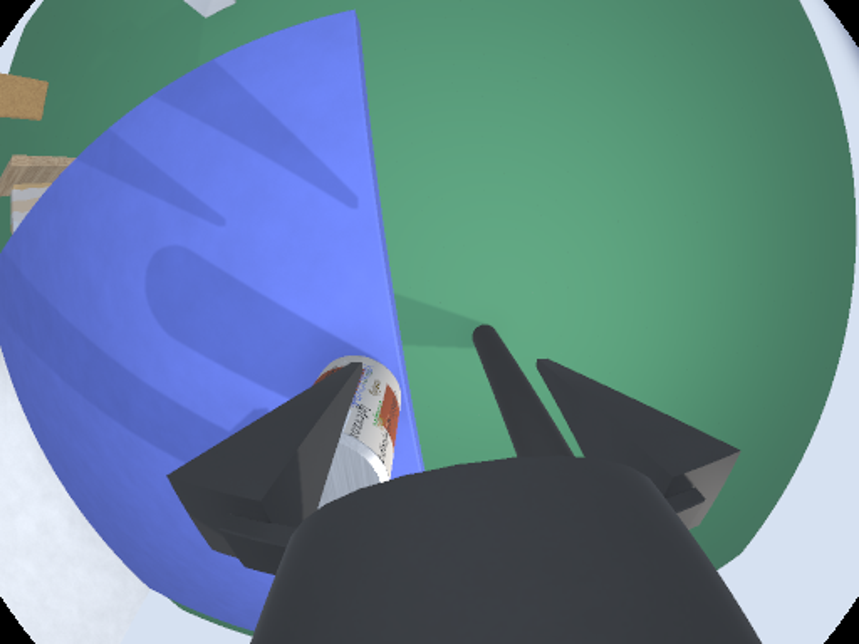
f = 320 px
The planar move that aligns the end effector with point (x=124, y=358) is 0.386 meters to the left and 0.046 meters down.
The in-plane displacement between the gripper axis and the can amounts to 0.048 meters to the left and 0.038 meters down.
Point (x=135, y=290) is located 0.343 meters from the end effector's fingertips.
